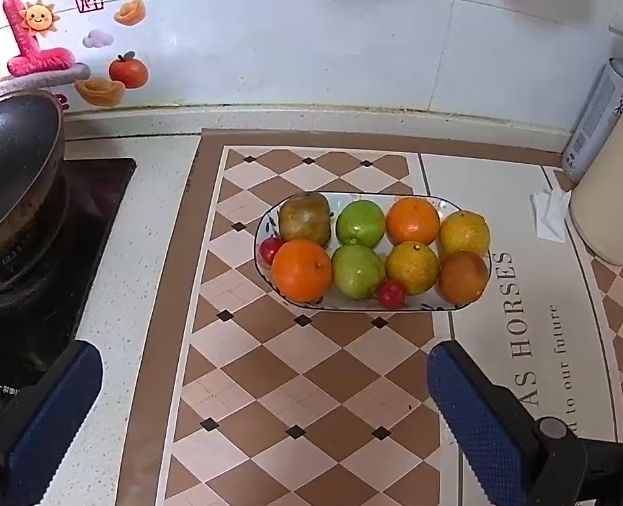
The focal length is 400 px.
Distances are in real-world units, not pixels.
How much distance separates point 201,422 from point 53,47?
0.542m

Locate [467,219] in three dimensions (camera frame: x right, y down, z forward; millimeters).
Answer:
(174, -35, 419)

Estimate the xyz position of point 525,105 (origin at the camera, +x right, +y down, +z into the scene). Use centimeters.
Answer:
(34.7, -22.4, 53.9)

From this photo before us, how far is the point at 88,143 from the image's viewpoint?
567 millimetres

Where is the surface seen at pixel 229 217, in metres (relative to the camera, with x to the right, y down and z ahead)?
(-0.102, -0.044, 0.494)

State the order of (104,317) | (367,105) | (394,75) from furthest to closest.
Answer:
(367,105), (394,75), (104,317)

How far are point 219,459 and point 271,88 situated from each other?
474 mm

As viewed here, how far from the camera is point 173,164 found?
54.2cm

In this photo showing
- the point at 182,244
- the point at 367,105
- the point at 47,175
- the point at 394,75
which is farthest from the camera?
the point at 367,105

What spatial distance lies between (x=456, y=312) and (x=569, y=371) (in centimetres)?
17.0

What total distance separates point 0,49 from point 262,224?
501 millimetres

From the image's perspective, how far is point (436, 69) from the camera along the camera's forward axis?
1.640 feet

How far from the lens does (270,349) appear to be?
40.4 cm

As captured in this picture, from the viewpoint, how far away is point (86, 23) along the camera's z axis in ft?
1.351

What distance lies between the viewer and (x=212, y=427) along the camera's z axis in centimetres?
35.5

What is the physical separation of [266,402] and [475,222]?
290 millimetres

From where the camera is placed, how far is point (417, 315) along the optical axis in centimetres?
43.1

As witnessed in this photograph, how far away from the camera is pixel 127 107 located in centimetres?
54.5

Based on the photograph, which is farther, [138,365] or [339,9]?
[339,9]

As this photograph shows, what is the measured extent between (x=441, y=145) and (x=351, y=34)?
0.228m

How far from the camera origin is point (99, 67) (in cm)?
47.7

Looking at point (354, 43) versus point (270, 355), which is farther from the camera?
point (354, 43)

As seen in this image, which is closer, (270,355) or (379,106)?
(270,355)
